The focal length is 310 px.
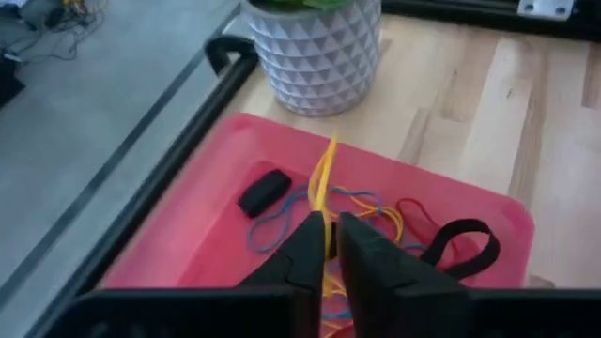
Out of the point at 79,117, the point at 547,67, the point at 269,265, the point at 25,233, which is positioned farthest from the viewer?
the point at 79,117

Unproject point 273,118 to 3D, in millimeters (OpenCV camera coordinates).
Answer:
(-34, -63, 357)

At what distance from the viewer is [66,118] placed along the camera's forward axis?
149.4 centimetres

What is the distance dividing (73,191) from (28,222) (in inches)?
8.07

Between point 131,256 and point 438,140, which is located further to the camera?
point 438,140

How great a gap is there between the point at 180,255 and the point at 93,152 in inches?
53.31

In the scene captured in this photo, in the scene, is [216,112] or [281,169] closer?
[281,169]

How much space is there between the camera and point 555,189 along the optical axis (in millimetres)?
260

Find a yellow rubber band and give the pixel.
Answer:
(326, 221)

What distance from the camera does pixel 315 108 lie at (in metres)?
0.324

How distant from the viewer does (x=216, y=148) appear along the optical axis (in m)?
0.285

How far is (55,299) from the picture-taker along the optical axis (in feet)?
0.911

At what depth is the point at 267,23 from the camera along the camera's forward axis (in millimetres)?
261

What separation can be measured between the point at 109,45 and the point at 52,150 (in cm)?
70.8

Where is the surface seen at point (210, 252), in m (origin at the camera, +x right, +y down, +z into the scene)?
(-0.087, 0.075, 0.288)

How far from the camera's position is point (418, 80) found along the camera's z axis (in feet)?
1.138

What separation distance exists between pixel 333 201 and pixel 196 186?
14.0 cm

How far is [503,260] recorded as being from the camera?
234mm
